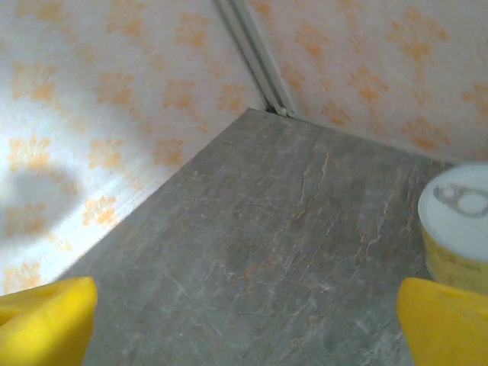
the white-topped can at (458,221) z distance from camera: 181 mm
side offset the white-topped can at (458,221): 129 mm to the right
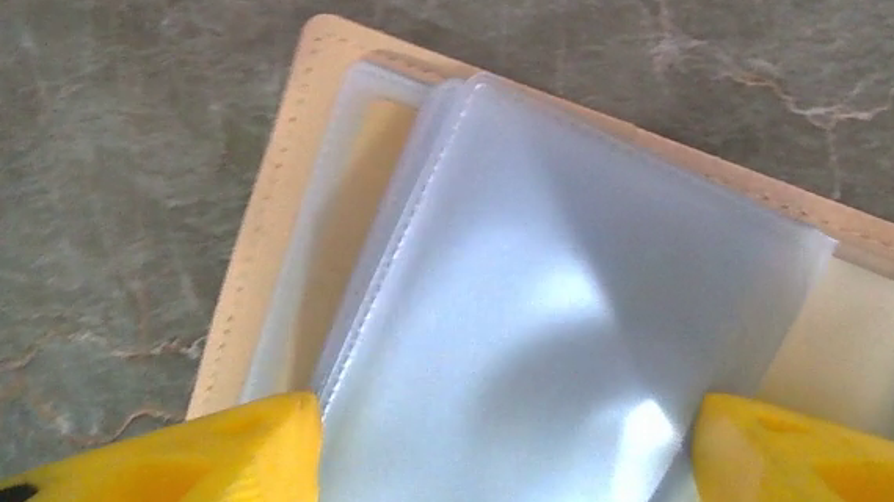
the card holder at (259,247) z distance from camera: 119 mm
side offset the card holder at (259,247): 49 mm to the left
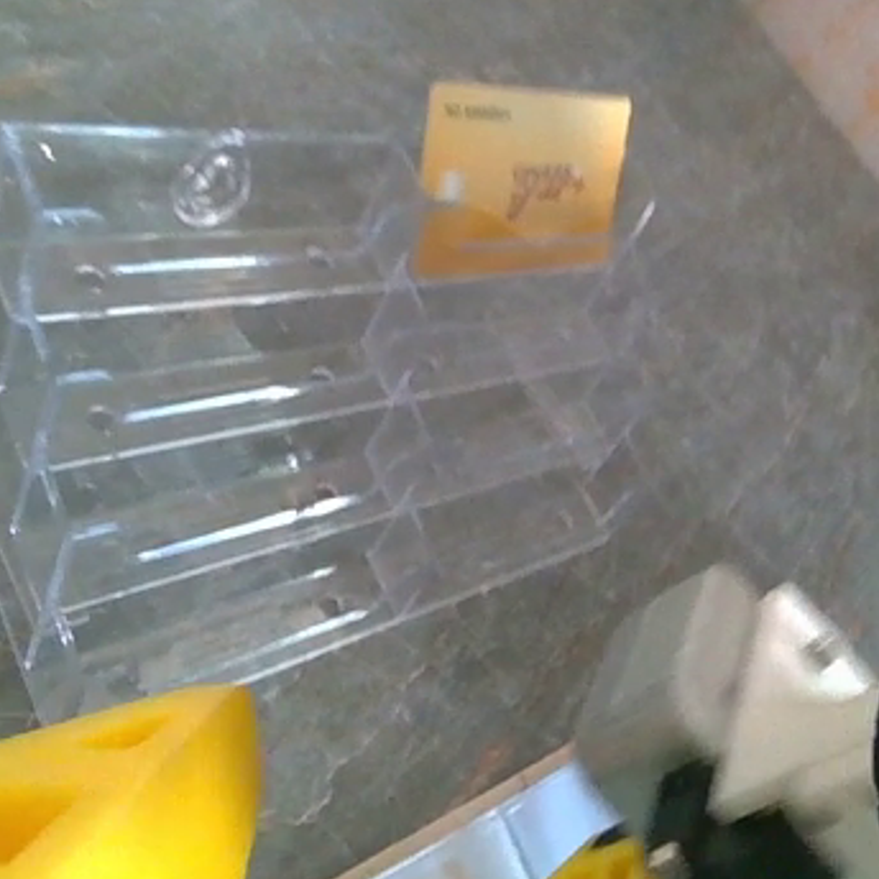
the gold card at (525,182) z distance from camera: 312 mm
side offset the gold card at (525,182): 12 mm to the left
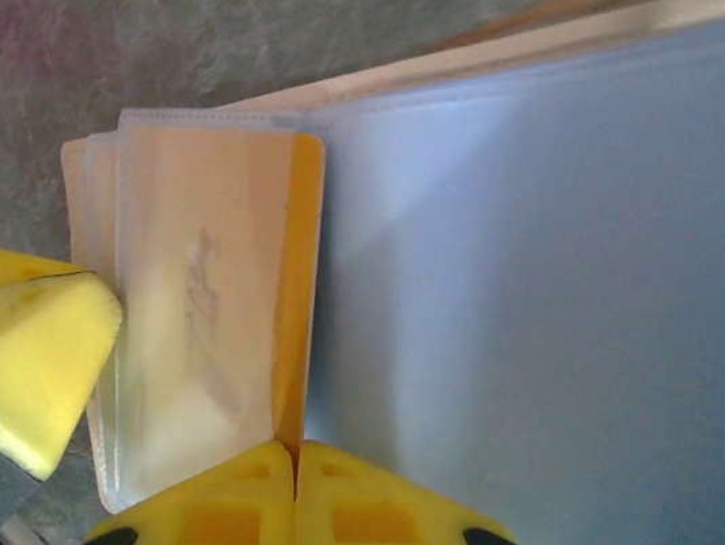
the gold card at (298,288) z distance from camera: 89 mm
